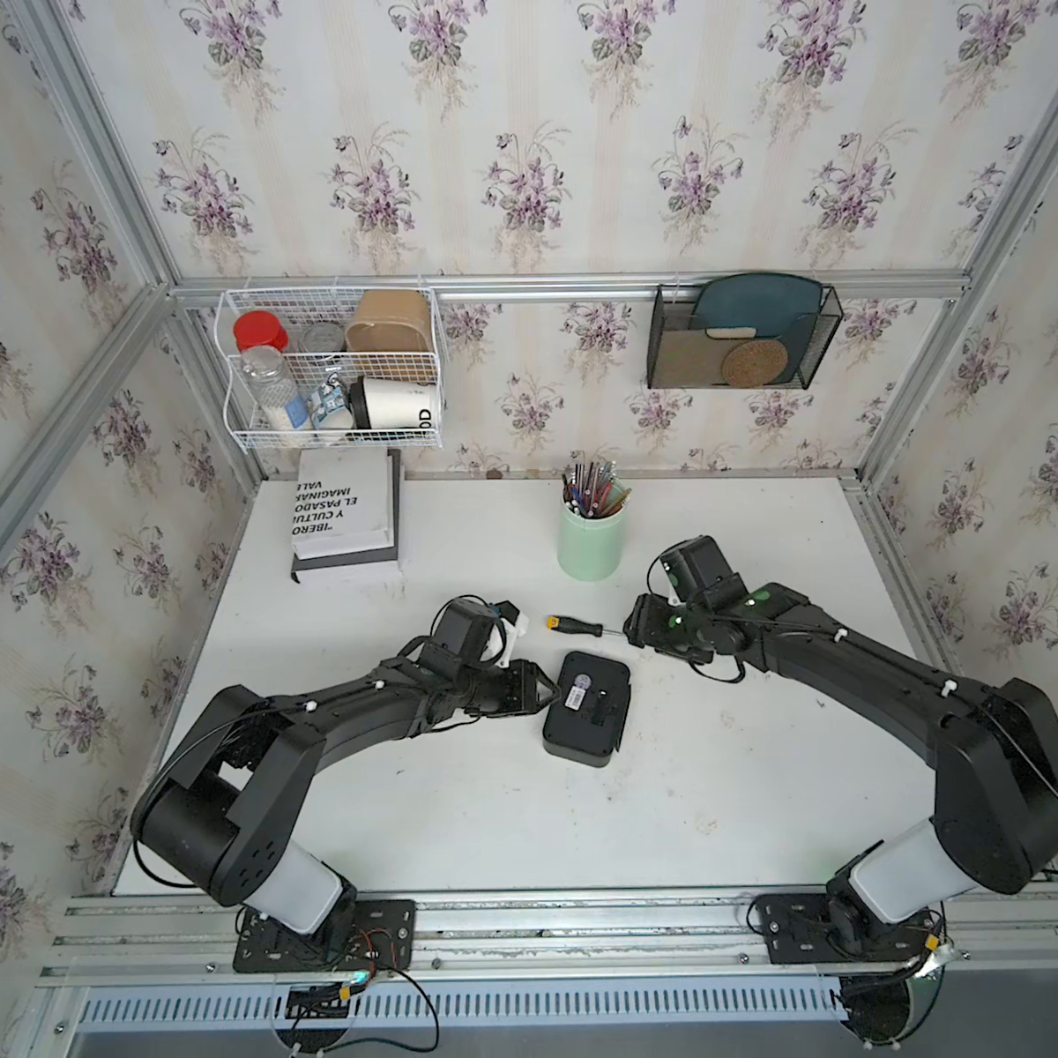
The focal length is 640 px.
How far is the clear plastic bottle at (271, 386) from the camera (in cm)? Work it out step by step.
Real span ≈ 11.7 cm
Endpoints: (262, 344), (280, 427)
Apparent span = √((280 - 262)² + (427 - 344)²) = 85 px
Distance from the camera = focal length × real span / apparent span = 640 × 11.7 / 85 = 88.1 cm
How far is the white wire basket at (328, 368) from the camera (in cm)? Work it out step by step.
Real span ≈ 23.5 cm
Endpoints: (327, 287), (329, 448)
Apparent span = √((329 - 327)² + (448 - 287)²) = 161 px
Distance from the camera = focal length × real span / apparent span = 640 × 23.5 / 161 = 93.4 cm
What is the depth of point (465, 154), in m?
0.855
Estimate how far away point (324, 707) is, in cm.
53.1
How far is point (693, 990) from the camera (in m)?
0.714
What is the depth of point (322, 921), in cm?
63.2
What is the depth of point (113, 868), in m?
0.830
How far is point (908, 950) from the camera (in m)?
0.731
